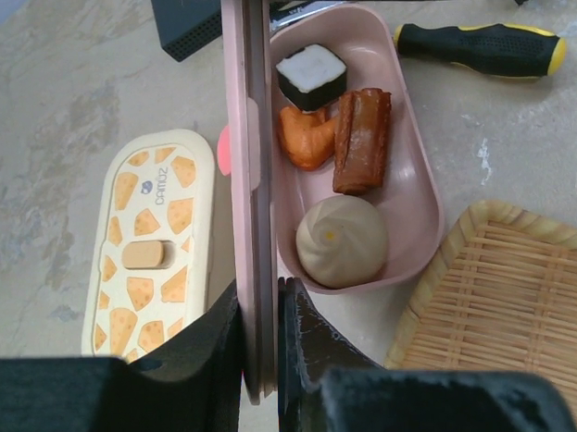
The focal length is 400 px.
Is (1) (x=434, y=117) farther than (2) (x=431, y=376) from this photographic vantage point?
Yes

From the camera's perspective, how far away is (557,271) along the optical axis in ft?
0.656

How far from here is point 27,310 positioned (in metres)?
0.399

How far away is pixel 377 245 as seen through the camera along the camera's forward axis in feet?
0.767

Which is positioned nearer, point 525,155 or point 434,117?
point 525,155

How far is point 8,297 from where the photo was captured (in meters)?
0.415

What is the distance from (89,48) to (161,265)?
320mm

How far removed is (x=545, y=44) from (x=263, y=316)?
22.5cm

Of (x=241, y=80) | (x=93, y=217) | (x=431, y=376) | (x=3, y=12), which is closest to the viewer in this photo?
(x=431, y=376)

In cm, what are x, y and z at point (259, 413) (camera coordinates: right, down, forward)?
(-2.0, 13.7, 27.4)

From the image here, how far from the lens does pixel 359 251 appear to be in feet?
0.755

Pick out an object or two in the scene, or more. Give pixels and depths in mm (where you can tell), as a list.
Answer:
- beige bun (343, 241): 231 mm
- woven bamboo tray (540, 308): 206 mm
- yellow-and-black screwdriver (486, 45): 235 mm
- yellow patterned box (146, 243): 275 mm
- pink lunch box (423, 173)
- brown sausage (362, 140): 257 mm

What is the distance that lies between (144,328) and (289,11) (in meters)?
0.276

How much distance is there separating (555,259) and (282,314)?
0.161 meters

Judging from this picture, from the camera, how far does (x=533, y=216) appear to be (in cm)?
19.6

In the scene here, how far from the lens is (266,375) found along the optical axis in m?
0.109

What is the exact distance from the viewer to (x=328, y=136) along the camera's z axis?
10.67 inches

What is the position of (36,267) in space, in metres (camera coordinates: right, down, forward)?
(-0.258, 0.053, 0.406)
